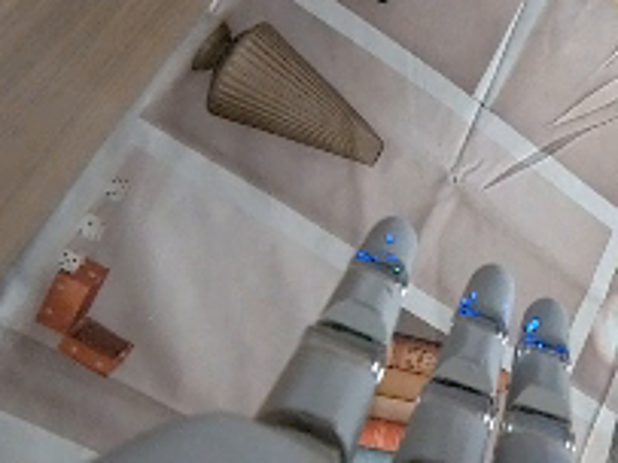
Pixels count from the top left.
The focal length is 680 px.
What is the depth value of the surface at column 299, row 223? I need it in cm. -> 54.7 centimeters
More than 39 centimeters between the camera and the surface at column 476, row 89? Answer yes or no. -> yes
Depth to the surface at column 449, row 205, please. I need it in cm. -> 55.3 centimeters
